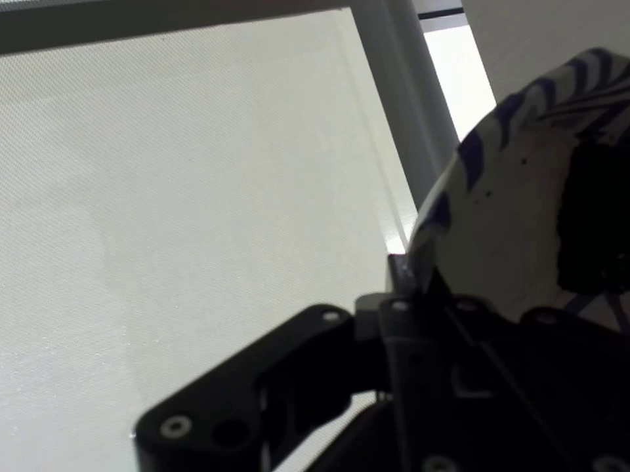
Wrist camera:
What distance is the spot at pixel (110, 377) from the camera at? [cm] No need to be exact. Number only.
49
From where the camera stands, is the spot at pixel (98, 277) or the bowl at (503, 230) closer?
bowl at (503, 230)
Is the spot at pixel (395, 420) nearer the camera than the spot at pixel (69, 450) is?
Yes
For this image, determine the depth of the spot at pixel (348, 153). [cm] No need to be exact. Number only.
59
